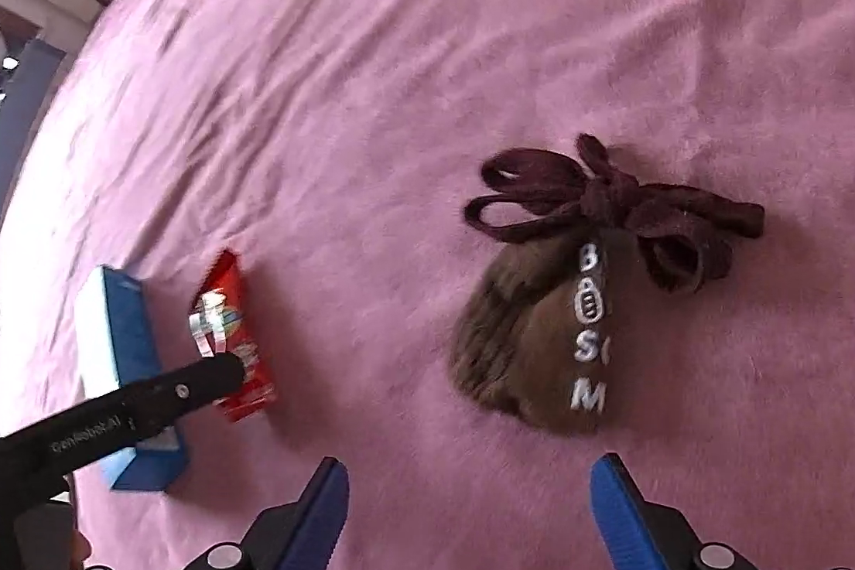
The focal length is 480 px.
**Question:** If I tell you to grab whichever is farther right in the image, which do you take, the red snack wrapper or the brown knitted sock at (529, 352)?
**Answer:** the brown knitted sock

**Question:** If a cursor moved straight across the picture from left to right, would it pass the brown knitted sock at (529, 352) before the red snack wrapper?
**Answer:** no

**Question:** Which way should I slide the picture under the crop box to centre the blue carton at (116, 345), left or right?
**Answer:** right

